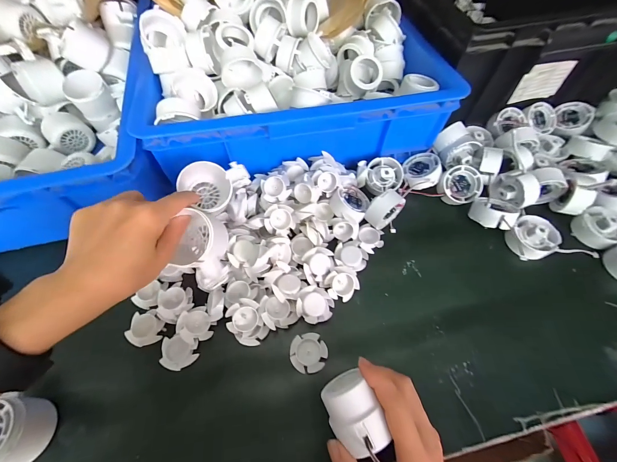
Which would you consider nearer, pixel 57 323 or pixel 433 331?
pixel 57 323

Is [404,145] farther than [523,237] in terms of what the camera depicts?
Yes

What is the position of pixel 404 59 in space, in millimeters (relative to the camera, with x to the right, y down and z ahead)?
(152, -271, 431)

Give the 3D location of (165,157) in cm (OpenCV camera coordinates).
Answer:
(-17.9, -9.2, 34.2)

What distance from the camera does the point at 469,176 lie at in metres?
0.386

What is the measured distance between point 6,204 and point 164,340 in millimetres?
228

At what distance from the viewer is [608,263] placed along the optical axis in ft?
1.143

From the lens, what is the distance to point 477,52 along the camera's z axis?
0.351 metres

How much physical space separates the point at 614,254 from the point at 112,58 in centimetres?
76.9

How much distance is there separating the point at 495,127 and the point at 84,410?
0.655 m

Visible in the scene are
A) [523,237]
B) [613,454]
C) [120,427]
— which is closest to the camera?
[120,427]

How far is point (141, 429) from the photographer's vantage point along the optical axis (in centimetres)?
27.8

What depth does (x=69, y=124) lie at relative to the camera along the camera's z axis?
0.436 m

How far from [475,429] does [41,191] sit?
518 millimetres

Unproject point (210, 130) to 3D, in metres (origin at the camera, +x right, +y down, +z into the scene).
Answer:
(-0.117, -0.121, 0.326)

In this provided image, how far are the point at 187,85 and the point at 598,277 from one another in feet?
1.929

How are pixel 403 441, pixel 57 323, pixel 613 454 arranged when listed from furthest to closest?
pixel 613 454
pixel 403 441
pixel 57 323

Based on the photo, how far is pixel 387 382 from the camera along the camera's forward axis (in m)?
0.230

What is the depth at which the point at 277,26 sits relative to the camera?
36.1 cm

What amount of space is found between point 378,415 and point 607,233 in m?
0.385

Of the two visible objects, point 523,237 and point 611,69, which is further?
point 611,69

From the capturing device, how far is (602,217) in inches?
13.91

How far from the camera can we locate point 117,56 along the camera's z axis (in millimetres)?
439
